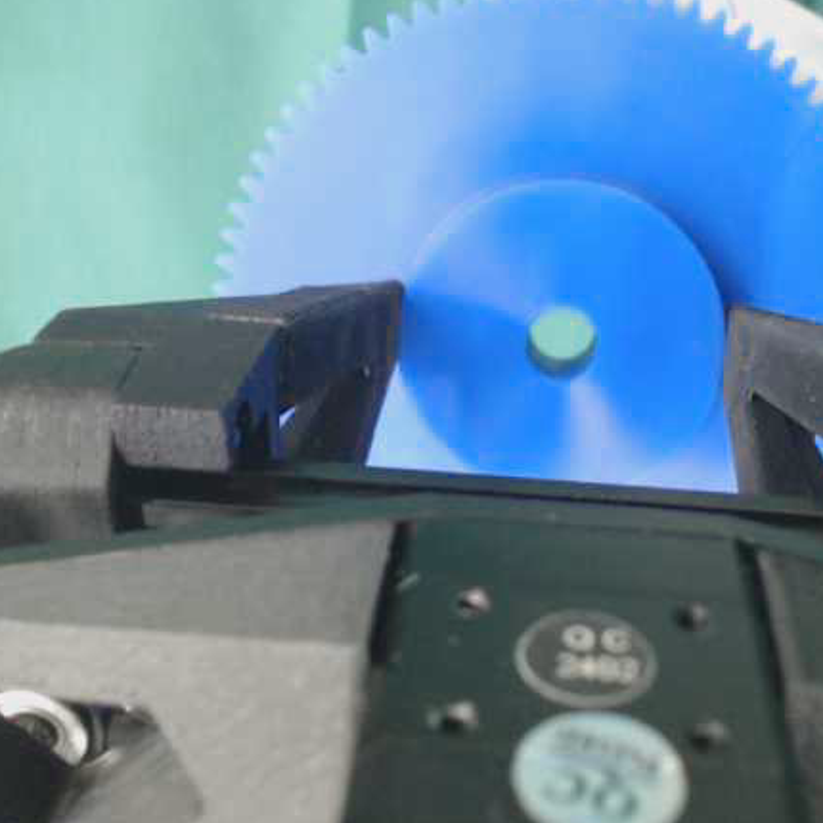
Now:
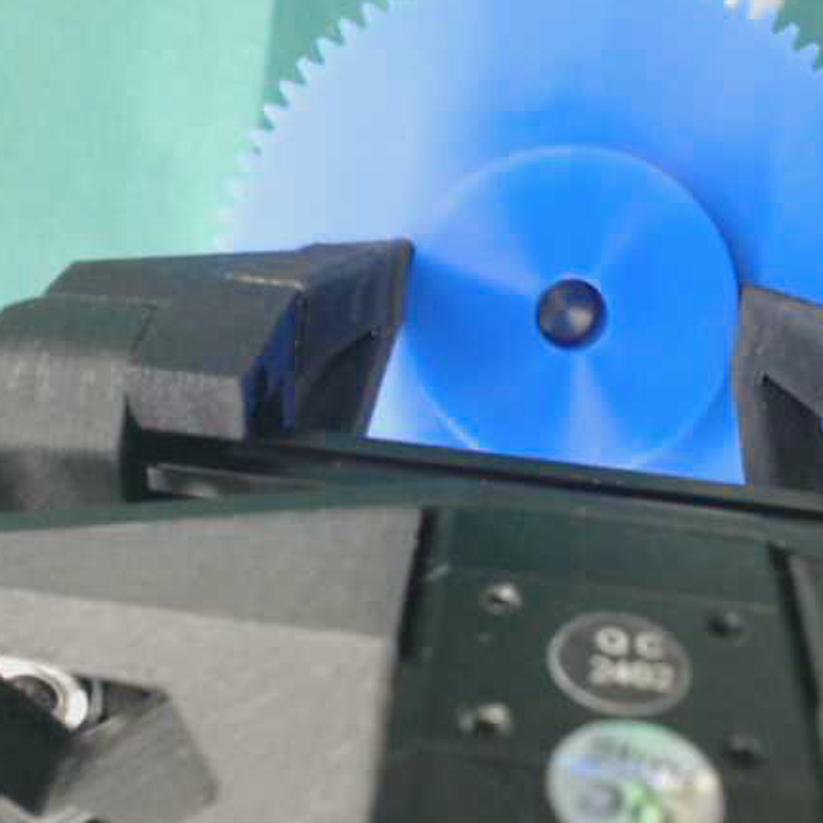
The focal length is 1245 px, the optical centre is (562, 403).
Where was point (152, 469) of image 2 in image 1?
moved
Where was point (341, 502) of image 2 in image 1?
moved
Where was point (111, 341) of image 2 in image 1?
moved
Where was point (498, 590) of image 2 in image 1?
moved
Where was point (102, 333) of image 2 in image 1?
moved
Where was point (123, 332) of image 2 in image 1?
moved
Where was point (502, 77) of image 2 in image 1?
out of view
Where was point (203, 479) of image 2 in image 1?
moved
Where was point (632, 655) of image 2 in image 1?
moved
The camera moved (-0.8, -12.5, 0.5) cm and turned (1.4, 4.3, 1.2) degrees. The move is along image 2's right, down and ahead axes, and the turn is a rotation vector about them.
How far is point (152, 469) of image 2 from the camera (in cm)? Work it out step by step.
Match in image 1: it moved, so can't triangulate
Depth by eye ≈ 11.9 cm
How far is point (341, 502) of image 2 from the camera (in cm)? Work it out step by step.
Match in image 1: it moved, so can't triangulate
Depth by eye ≈ 10.1 cm
